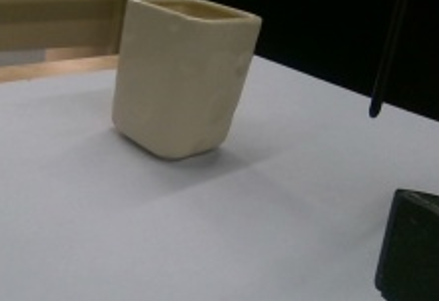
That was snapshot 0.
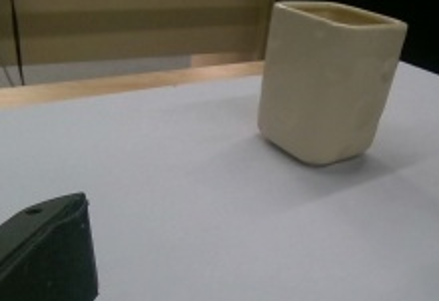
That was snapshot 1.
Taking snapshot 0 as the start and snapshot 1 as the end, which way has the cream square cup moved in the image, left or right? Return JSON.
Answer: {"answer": "right"}
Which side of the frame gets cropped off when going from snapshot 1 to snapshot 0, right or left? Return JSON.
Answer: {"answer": "left"}
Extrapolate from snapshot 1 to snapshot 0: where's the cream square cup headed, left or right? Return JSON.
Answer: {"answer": "left"}
